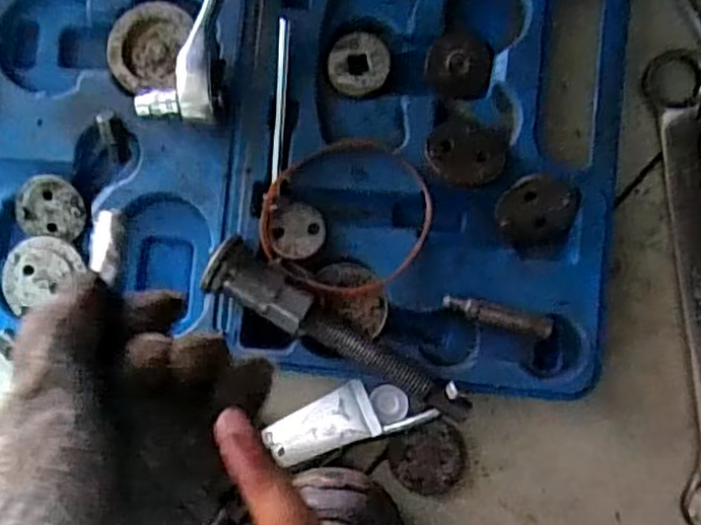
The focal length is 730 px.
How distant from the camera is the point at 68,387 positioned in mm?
236

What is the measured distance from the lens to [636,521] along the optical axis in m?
0.396

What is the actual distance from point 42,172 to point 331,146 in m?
0.166

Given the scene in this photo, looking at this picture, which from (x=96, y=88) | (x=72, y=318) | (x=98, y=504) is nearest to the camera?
(x=98, y=504)

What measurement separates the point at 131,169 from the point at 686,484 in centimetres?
34.2

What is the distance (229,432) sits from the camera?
0.246 m

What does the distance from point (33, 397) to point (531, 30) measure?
0.299 metres

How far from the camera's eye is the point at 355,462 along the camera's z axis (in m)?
0.410

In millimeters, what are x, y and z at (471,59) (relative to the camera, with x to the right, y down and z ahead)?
(64, -109, 394)

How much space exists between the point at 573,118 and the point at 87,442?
12.01 inches

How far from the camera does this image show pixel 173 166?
39.8cm

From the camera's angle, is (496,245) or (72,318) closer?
(72,318)

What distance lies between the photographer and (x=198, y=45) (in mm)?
374

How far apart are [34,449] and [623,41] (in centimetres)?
33.3

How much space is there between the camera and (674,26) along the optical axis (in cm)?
39.7

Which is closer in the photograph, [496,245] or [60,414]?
[60,414]

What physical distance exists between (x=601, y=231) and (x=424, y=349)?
0.357 feet

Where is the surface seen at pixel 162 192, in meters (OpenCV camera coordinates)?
(-0.104, -0.039, 0.399)

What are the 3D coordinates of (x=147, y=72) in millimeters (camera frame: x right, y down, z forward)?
(-115, -107, 405)

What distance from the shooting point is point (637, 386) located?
0.401 metres

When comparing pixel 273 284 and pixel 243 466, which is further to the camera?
pixel 273 284

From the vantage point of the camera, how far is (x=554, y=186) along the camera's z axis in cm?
38.6

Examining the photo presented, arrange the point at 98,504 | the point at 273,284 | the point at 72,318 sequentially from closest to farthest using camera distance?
the point at 98,504 < the point at 72,318 < the point at 273,284
